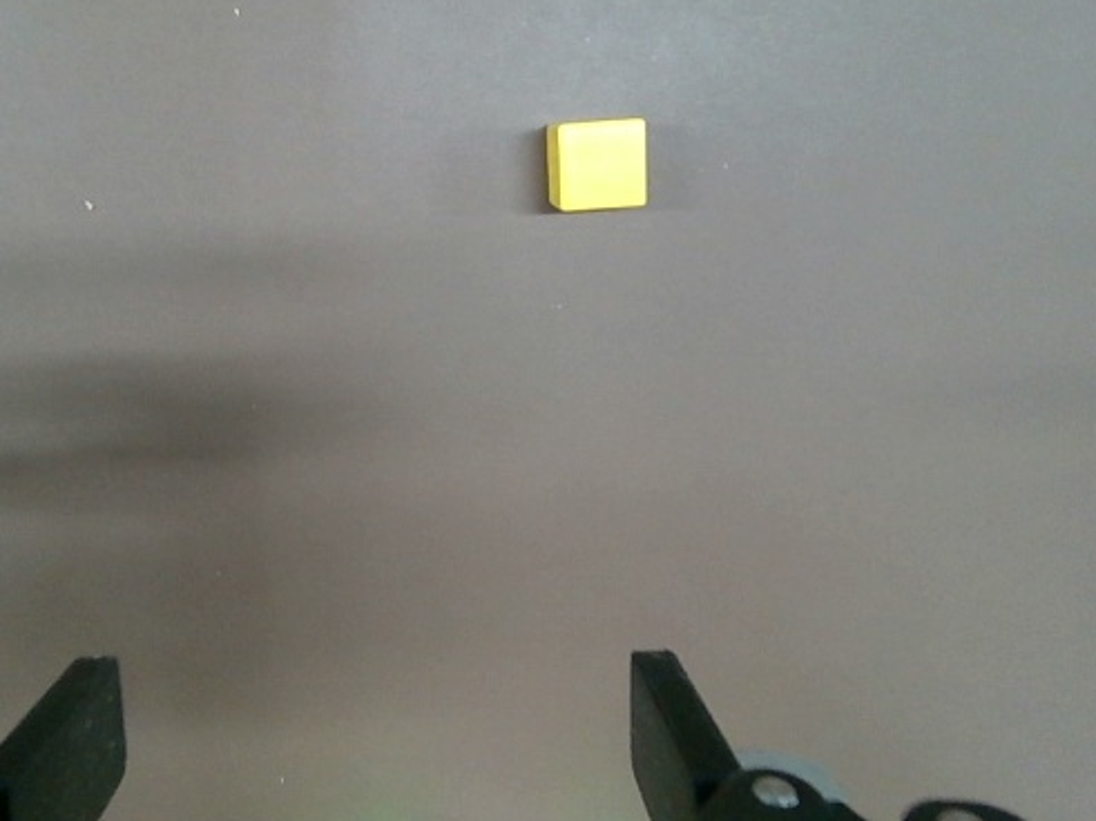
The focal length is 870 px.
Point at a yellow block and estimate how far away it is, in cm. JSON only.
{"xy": [599, 155], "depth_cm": 48.7}
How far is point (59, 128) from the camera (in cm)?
53.3
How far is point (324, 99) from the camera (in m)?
0.529
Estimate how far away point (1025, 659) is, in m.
0.624
